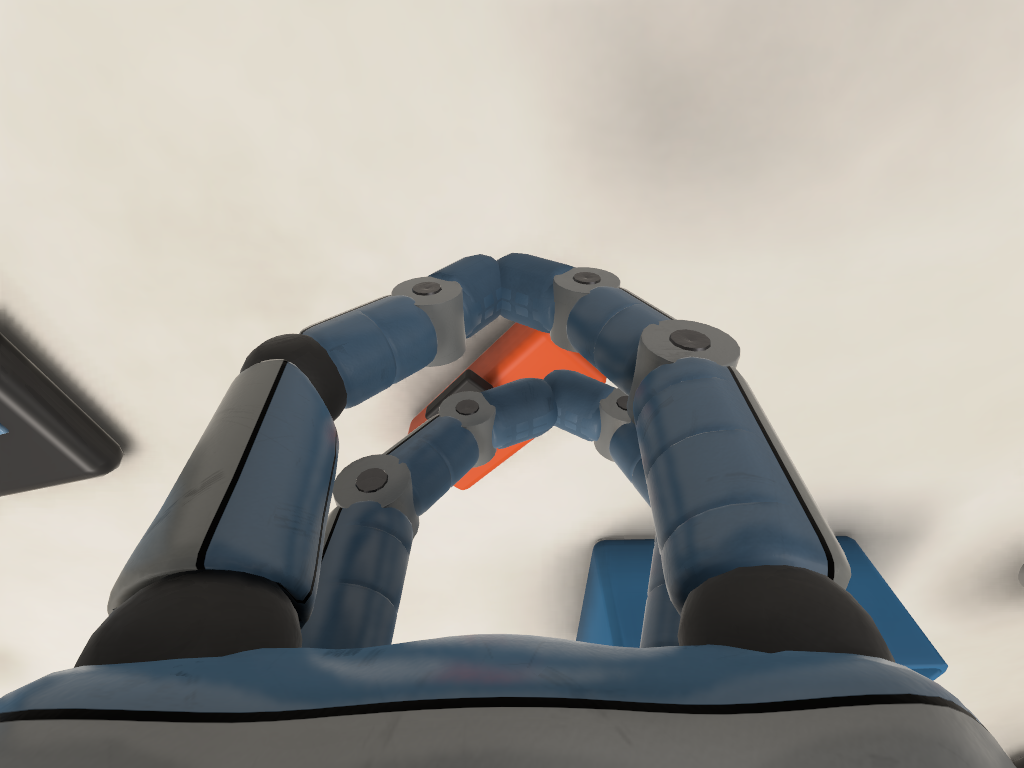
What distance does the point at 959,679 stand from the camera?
55.5 cm

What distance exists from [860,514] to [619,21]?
1.268 feet

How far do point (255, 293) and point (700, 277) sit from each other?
9.20 inches

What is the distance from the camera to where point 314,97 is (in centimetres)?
18.1

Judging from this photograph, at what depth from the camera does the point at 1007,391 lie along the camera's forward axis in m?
0.281

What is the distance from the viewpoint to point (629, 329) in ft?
0.289

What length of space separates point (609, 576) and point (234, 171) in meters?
0.342

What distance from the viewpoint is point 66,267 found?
0.725 ft

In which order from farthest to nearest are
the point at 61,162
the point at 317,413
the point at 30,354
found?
1. the point at 30,354
2. the point at 61,162
3. the point at 317,413

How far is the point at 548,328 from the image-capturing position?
11.3cm

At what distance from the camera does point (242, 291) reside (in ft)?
0.756

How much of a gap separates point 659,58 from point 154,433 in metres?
0.352

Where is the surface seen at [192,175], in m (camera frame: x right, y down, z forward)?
(-0.143, -0.093, 0.198)

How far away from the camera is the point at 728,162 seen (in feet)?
0.653

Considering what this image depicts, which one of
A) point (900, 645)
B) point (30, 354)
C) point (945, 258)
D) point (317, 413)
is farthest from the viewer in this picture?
point (900, 645)

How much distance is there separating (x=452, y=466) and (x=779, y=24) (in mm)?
208

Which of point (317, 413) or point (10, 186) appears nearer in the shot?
point (317, 413)

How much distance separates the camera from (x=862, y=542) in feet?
1.232

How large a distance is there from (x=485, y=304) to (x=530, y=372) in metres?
0.114

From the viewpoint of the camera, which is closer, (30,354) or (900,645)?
(30,354)

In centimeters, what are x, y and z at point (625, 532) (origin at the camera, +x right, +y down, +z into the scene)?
(9.3, 12.1, 36.0)

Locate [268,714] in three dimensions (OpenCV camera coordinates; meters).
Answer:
(-0.017, 0.023, 0.031)

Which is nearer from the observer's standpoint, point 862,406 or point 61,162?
point 61,162
